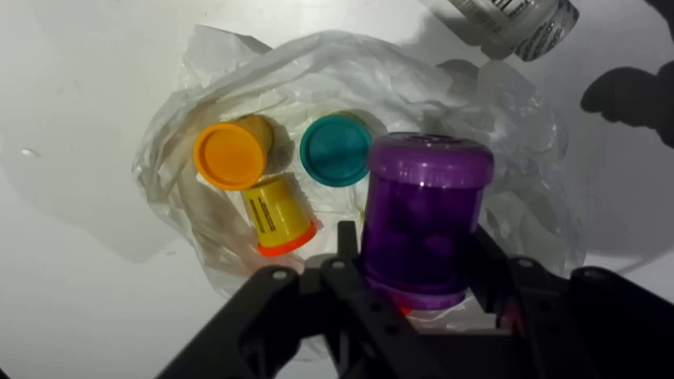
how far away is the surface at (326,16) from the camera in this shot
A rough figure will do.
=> 27 cm
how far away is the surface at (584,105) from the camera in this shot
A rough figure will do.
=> 29 cm
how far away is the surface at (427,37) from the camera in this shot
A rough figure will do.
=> 27 cm
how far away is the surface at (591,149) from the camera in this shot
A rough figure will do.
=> 30 cm
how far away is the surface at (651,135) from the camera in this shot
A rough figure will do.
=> 29 cm
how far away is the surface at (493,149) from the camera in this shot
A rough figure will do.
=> 27 cm
